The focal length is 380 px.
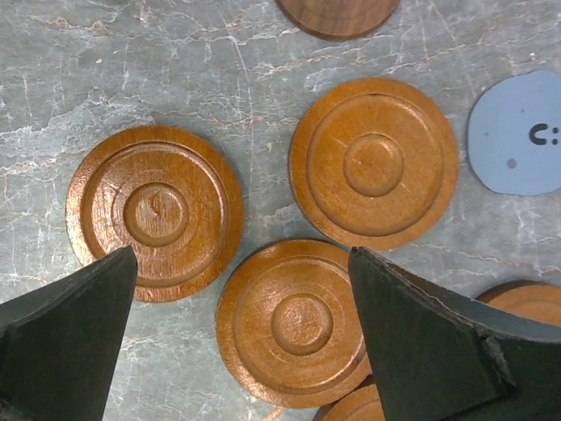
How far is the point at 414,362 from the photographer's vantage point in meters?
0.097

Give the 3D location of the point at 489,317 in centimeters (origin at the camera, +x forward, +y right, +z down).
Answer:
(8.3, 4.4, 2.2)

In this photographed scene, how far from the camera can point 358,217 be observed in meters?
0.247

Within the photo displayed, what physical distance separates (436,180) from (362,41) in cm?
10.2

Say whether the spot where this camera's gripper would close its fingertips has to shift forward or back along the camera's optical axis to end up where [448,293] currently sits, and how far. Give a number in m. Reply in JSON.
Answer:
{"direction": "back", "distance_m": 0.049}

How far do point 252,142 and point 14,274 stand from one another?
17.5 cm

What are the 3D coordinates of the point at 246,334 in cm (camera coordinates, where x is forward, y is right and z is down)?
(24.0, -2.2, 7.9)

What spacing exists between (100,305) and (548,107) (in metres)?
0.301

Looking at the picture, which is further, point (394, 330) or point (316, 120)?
point (316, 120)

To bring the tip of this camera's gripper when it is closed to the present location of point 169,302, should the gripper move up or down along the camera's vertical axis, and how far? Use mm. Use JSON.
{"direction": "down", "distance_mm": 42}

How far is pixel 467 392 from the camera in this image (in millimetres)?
74

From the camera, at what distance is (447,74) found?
26.2cm

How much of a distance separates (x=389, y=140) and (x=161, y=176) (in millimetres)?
147

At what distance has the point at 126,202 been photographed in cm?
22.7

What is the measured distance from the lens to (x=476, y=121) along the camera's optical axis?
265 millimetres

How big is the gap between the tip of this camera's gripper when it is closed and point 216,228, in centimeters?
8.9

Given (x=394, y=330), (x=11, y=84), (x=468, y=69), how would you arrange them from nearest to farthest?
(x=394, y=330), (x=11, y=84), (x=468, y=69)

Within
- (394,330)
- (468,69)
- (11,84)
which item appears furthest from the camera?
(468,69)

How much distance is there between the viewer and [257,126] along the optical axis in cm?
24.5

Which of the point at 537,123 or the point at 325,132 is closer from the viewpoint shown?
the point at 325,132

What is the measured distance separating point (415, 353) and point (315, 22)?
212 mm

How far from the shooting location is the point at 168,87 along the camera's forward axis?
0.235 metres

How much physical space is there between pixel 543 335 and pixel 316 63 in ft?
0.710

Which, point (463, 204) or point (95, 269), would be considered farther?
point (463, 204)

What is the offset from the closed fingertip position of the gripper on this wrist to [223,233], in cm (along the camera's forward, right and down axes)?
(8.6, -2.0, -0.3)

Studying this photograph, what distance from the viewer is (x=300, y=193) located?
23.9 cm

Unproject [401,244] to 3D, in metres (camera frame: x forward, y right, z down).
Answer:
(0.250, 0.077, 0.022)
